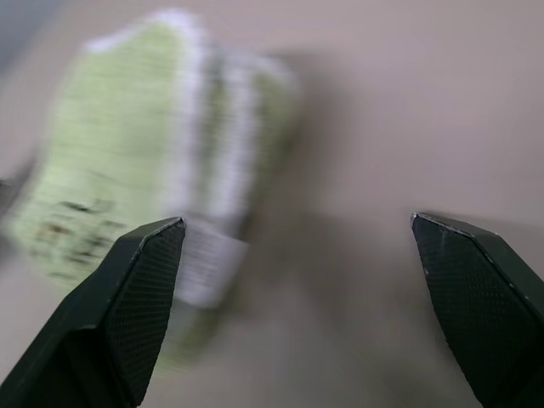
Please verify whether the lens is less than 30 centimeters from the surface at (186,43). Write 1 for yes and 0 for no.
1
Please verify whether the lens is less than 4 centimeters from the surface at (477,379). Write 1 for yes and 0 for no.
0
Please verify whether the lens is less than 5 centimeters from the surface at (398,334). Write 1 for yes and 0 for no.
0
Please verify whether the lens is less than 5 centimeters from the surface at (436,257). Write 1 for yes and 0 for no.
0
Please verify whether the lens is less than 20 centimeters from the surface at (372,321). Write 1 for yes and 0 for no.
1
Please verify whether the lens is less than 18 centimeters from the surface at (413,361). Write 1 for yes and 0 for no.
1
